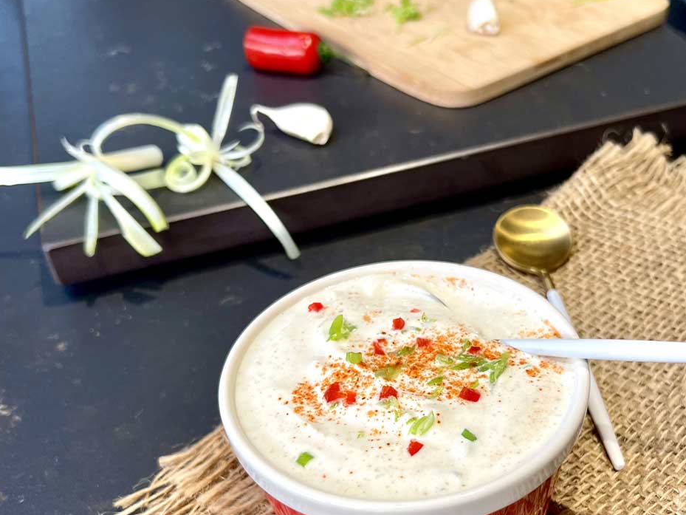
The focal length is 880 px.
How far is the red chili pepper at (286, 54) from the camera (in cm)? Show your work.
Endpoints: (242, 47), (329, 56)
Physical span ≈ 4.0 cm
Span in the image = √((329 - 242)² + (56 - 47)²) = 87 px
Distance from the camera = focal length × physical span / span in the image = 880 × 4.0 / 87 = 40.5 cm
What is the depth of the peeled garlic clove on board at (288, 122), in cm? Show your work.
Endpoints: (253, 106), (331, 135)
Physical span ≈ 3.5 cm
Span in the image = √((331 - 253)² + (135 - 106)²) = 83 px
Distance from the camera = focal length × physical span / span in the image = 880 × 3.5 / 83 = 37.1 cm
